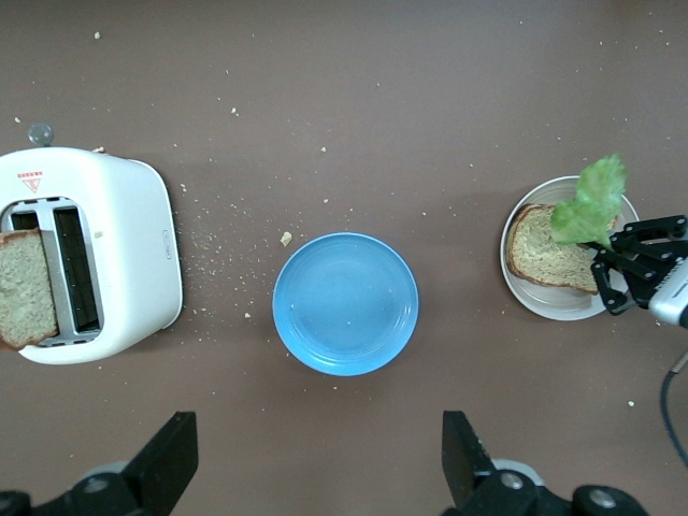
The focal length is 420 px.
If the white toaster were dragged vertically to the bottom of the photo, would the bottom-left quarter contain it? Yes.
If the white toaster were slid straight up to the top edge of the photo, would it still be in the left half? Yes.
